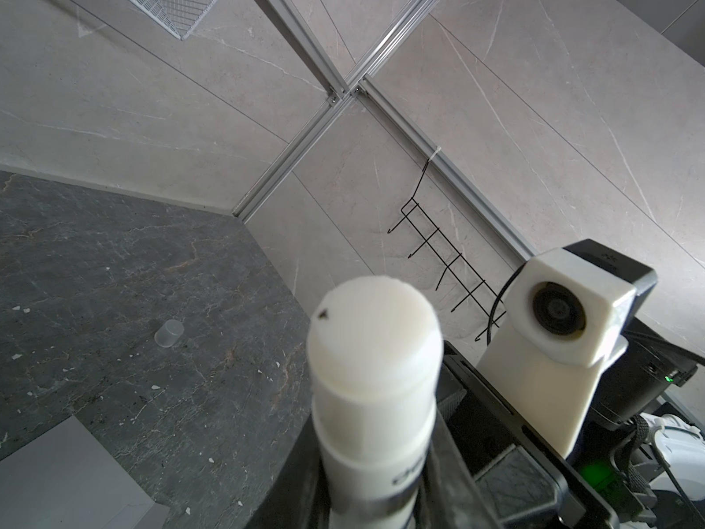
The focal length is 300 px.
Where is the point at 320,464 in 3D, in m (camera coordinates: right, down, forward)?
(-0.007, 0.045, 0.074)

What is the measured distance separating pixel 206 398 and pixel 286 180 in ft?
1.87

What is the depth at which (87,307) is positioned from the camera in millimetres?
385

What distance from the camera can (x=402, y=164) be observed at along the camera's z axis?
714 mm

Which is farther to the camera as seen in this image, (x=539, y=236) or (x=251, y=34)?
(x=539, y=236)

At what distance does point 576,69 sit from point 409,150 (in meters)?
0.38

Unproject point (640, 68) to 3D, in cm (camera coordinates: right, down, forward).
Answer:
(57.7, -36.5, 52.8)

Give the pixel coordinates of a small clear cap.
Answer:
[168, 333]

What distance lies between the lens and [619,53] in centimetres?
54.0

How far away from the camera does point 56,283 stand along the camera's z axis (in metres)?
0.38

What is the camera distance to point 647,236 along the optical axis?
532mm

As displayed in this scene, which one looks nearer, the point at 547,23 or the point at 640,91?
the point at 640,91

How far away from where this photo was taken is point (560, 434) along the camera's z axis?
0.12 m

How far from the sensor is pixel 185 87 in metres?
0.52

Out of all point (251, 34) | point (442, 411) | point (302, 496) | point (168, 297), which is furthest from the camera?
point (251, 34)

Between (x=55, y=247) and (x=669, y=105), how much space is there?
3.393 ft

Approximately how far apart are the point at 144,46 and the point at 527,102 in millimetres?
708

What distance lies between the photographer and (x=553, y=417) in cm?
11.8
